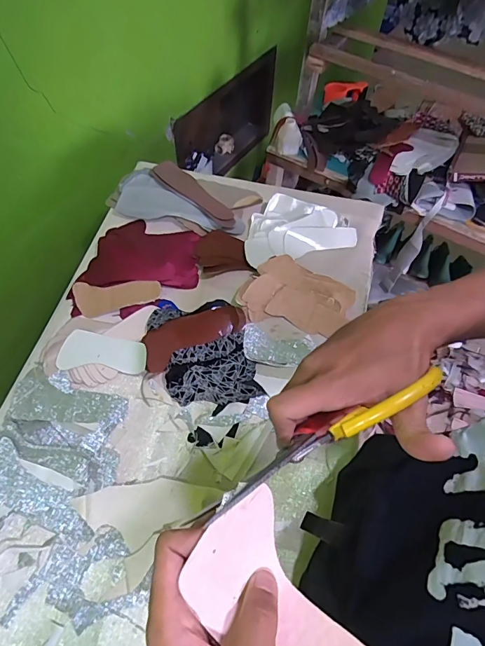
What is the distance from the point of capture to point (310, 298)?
2.600 ft

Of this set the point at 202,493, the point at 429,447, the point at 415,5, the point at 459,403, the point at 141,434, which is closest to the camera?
the point at 429,447

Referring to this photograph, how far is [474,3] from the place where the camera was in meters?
0.99

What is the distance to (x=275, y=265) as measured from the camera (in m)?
0.80

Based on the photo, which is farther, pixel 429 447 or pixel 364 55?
pixel 364 55

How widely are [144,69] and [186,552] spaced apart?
1.59 meters

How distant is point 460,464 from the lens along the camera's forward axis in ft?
1.05

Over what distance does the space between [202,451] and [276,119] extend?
100.6 cm

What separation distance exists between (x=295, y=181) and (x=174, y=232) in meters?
0.80

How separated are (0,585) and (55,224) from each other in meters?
0.86

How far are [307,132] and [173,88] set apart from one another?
1.801ft

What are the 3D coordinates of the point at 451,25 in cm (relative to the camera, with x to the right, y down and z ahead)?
(53.6, -76.5, 102.6)

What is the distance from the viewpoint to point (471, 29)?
1.08 meters

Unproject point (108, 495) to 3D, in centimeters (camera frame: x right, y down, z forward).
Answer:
(-20.3, 26.1, 60.2)

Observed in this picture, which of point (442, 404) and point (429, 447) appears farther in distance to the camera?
point (442, 404)

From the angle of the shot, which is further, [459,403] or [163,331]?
[459,403]

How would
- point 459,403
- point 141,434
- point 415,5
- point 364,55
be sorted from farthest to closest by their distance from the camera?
1. point 459,403
2. point 364,55
3. point 415,5
4. point 141,434

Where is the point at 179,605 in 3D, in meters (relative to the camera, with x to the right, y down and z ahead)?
(-0.033, 0.151, 0.213)

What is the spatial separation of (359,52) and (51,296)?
1.09 meters

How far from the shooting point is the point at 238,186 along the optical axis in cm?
96.0

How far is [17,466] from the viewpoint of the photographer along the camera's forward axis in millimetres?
608

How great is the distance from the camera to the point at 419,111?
4.115 ft

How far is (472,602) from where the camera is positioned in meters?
0.24
